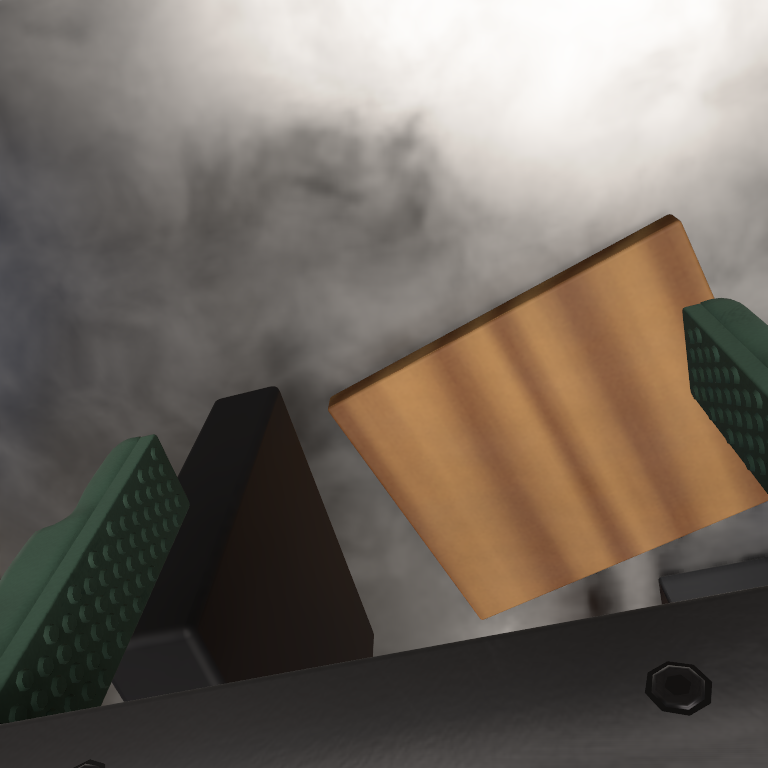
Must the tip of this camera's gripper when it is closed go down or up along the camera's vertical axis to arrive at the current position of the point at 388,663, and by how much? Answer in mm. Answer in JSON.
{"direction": "down", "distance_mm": 19}

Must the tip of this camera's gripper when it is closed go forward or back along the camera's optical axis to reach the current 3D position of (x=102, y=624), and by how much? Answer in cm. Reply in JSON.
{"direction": "back", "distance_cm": 3.1}

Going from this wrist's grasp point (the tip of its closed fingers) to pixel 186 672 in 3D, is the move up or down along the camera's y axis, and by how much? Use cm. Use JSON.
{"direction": "down", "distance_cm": 6.4}

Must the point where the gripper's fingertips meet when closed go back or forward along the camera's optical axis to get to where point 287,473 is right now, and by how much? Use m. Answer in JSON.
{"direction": "forward", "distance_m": 0.117}

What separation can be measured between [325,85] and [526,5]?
0.085 m

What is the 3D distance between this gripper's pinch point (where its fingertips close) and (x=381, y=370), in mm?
199

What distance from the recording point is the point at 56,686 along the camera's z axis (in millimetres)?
106

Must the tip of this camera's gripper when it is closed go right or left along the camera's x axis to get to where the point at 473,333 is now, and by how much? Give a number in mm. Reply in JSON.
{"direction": "right", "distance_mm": 34}

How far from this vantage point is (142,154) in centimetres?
31.1

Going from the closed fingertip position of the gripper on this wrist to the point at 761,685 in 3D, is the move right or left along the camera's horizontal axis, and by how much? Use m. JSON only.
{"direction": "right", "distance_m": 0.021}

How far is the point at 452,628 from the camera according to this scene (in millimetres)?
430

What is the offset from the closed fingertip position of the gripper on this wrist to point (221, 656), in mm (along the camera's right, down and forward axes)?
(-48, 63, 29)

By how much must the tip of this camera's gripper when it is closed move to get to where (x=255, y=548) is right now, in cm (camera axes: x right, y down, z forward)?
(-4.6, 4.4, 6.8)

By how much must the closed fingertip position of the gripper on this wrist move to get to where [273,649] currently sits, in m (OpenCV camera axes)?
(-0.040, 0.074, 0.064)

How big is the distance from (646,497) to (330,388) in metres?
0.170

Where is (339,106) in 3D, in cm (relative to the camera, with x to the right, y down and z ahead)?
(-1.9, -11.6, 30.0)

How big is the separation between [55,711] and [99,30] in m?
0.273

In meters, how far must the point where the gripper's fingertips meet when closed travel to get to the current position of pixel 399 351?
0.198

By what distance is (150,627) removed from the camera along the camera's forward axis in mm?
174

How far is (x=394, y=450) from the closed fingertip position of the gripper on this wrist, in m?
0.208
